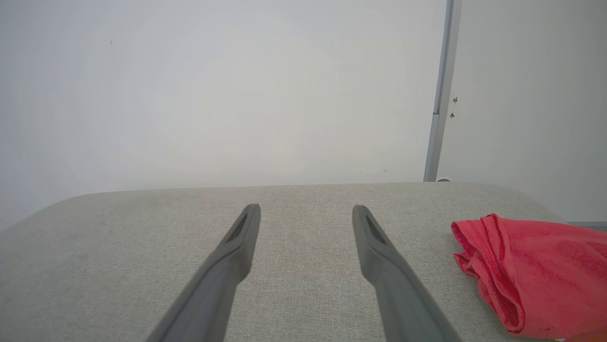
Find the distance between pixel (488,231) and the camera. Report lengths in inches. 9.9 in.
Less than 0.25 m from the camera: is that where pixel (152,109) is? No.
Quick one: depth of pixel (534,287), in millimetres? 196 mm.
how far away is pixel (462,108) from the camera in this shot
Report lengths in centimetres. 55.9 cm.
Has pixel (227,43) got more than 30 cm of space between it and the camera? Yes.
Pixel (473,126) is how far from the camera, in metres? 0.573 m.
